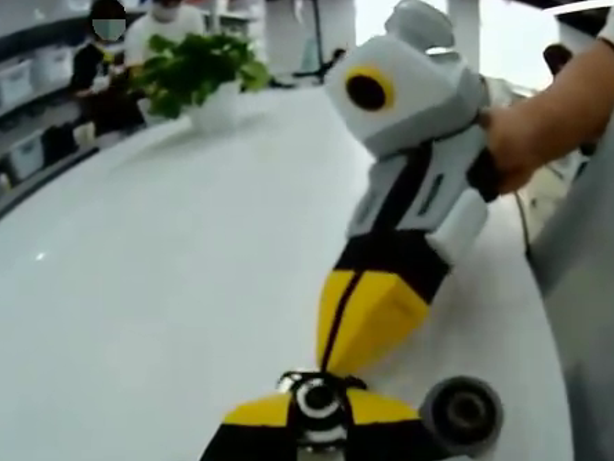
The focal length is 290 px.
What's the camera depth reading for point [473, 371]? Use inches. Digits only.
5

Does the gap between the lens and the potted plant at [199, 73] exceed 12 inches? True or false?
True.

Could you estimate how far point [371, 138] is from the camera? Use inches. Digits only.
6

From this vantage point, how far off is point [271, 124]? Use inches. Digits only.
28

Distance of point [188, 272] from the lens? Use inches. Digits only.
9

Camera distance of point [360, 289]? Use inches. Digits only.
5

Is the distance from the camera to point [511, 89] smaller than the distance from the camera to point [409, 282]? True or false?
False.

